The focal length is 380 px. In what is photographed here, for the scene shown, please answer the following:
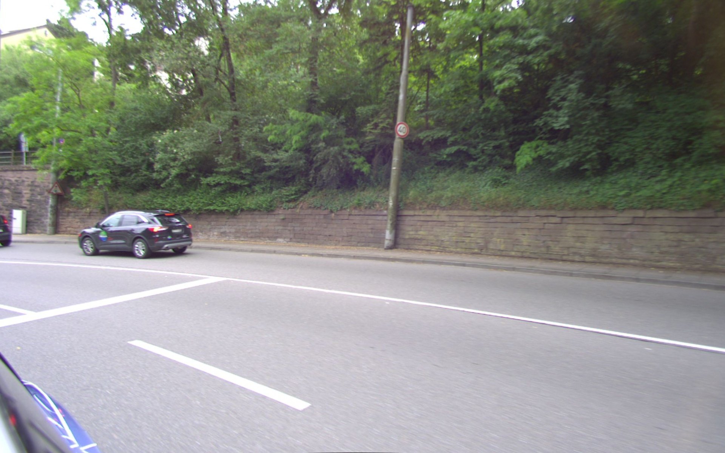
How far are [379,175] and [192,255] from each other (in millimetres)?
8445

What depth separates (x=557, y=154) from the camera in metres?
12.2

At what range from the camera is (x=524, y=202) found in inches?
490

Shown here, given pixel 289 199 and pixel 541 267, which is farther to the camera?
pixel 289 199

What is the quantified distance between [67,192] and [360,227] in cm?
1902

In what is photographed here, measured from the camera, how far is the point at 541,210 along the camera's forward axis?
39.4 feet

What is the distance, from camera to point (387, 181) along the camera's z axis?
1669cm

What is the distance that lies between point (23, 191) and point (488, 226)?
26704mm

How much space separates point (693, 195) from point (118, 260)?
17297 mm

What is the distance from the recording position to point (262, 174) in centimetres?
1998

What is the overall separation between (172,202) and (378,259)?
1411 centimetres

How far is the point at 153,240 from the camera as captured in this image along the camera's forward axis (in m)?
12.8

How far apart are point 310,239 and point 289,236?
1.22 metres

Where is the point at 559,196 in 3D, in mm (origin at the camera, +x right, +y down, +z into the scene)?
(6355, -871, 11850)

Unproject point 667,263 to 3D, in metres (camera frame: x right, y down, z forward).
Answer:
(8.09, 0.96, 9.80)

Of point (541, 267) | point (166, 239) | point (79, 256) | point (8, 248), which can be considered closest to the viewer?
point (541, 267)

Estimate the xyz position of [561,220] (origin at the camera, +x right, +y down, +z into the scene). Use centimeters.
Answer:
(629, -14, 1160)

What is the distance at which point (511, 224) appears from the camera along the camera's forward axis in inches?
496

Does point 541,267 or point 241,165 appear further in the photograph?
point 241,165

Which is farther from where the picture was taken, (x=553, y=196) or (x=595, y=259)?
(x=553, y=196)

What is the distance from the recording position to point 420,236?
14601 mm

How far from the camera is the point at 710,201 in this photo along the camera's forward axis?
9386 mm

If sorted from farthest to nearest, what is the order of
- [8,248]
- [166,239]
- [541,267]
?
1. [8,248]
2. [166,239]
3. [541,267]
